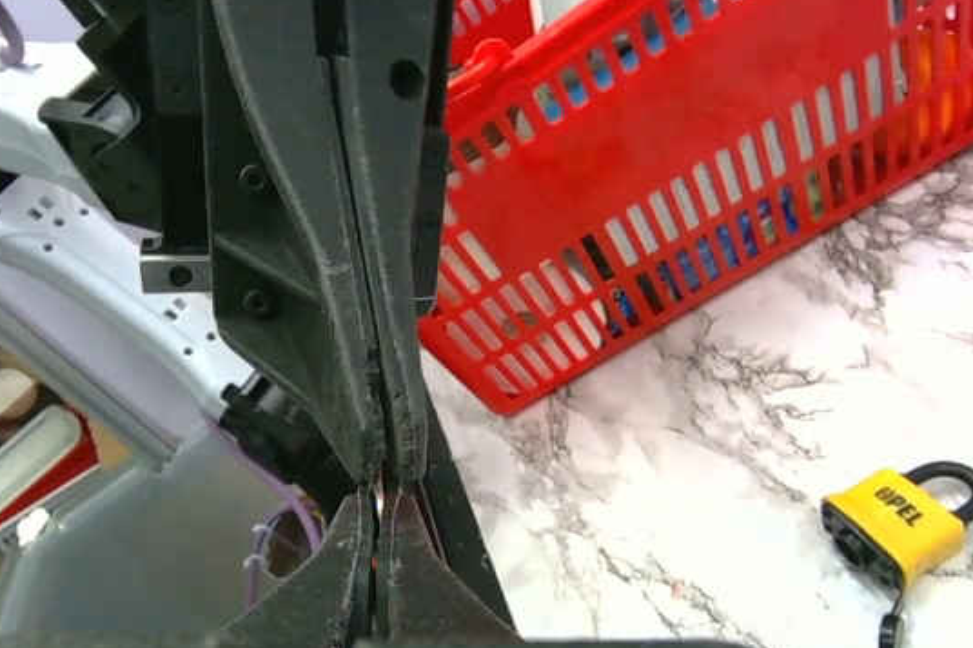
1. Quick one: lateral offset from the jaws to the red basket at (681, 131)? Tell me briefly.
Something like 6.4 inches to the right.
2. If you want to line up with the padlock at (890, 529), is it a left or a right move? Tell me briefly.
The padlock at (890, 529)? right.
